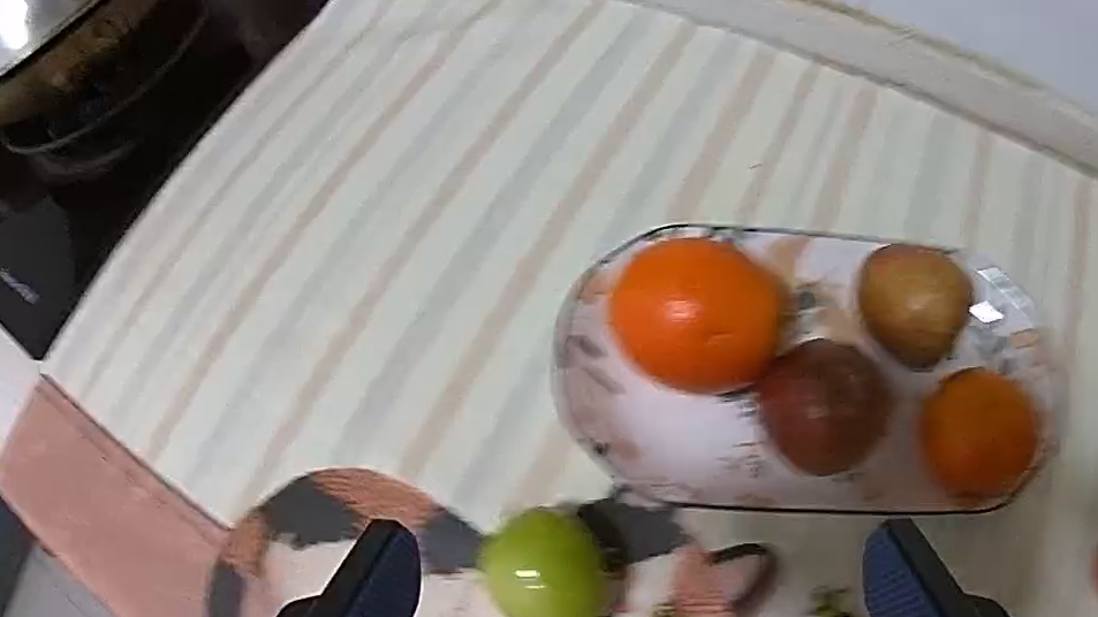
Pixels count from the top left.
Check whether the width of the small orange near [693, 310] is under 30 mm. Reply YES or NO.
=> NO
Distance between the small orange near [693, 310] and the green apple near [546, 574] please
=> 131 mm
